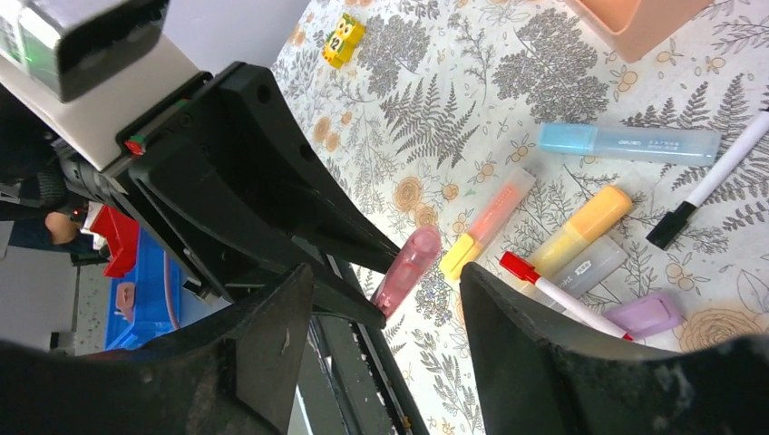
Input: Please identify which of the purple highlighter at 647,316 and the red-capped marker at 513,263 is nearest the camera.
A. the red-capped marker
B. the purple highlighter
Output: B
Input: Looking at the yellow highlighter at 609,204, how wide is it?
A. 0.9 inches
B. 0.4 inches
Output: A
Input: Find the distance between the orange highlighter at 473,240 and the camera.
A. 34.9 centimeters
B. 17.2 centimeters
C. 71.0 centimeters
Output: A
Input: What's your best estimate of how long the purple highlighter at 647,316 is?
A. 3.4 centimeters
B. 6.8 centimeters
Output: A
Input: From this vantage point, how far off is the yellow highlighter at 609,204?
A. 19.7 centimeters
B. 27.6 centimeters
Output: B
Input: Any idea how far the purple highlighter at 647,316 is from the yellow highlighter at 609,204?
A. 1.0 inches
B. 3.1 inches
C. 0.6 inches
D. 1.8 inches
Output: B
